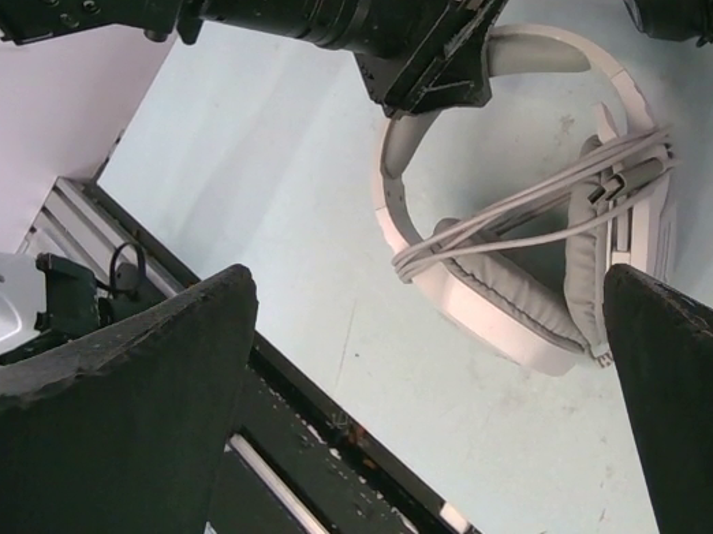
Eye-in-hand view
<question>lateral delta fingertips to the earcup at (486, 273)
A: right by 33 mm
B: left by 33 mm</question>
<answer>A: right by 33 mm</answer>
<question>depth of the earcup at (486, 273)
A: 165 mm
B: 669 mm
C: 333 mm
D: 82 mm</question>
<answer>C: 333 mm</answer>
